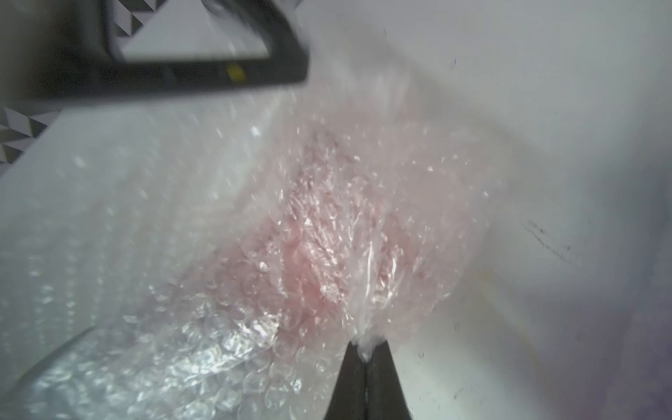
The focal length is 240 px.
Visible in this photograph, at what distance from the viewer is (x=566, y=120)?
169mm

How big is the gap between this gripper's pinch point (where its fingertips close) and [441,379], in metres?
0.087

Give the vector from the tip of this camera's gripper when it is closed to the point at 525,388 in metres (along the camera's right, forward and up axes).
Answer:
(0.103, 0.039, -0.042)

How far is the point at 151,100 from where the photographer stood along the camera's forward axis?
0.068 m

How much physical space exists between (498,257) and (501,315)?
3.3 cm

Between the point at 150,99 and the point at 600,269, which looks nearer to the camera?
the point at 150,99

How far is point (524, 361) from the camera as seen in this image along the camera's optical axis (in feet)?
0.452

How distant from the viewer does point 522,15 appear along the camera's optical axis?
0.652 ft

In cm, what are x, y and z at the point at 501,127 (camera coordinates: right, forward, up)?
(11.7, 17.6, 6.2)

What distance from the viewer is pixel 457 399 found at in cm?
14.0

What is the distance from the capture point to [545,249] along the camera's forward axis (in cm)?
14.9

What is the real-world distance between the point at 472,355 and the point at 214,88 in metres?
0.181

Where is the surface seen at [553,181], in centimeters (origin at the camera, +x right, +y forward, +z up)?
(14.1, 15.9, 2.2)

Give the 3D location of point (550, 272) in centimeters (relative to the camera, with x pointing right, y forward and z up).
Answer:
(12.8, 14.6, -3.2)

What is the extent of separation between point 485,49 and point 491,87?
37mm

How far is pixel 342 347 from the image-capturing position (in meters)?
0.155

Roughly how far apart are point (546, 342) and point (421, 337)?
0.230ft

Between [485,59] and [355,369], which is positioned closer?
[355,369]

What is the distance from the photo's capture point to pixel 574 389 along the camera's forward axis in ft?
0.427

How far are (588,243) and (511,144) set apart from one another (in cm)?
7.6

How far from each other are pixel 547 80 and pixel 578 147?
5.6 centimetres

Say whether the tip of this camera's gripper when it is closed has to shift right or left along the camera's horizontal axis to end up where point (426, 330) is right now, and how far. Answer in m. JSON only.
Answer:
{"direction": "right", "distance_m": 0.051}

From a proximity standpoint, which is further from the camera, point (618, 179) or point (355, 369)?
point (618, 179)

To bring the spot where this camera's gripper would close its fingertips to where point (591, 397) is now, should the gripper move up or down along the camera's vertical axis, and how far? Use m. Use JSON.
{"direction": "down", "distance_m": 0.042}

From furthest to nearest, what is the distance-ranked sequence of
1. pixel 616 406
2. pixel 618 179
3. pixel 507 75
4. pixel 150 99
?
pixel 507 75 → pixel 618 179 → pixel 616 406 → pixel 150 99

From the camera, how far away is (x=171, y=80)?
0.067 m

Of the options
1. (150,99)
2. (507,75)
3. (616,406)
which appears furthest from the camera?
(507,75)
